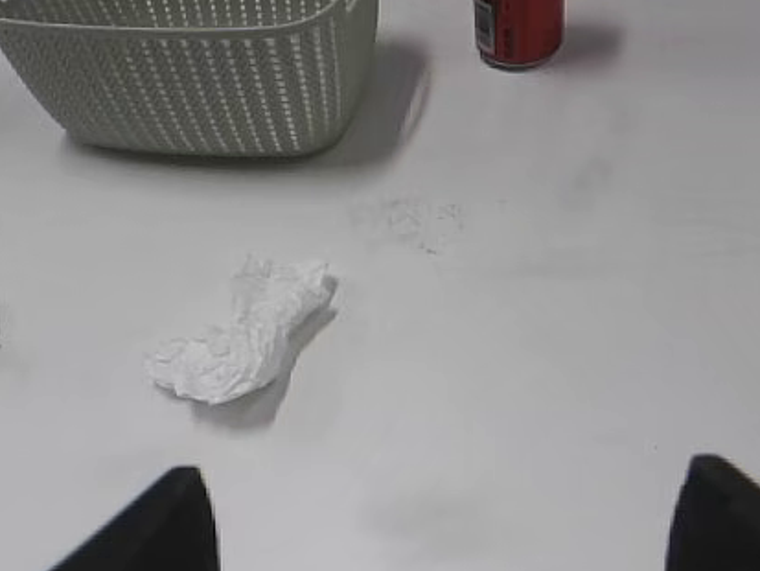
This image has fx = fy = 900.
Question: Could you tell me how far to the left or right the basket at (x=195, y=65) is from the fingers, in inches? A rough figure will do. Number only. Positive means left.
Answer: 5

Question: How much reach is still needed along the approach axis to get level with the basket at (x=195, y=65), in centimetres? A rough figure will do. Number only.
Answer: 38

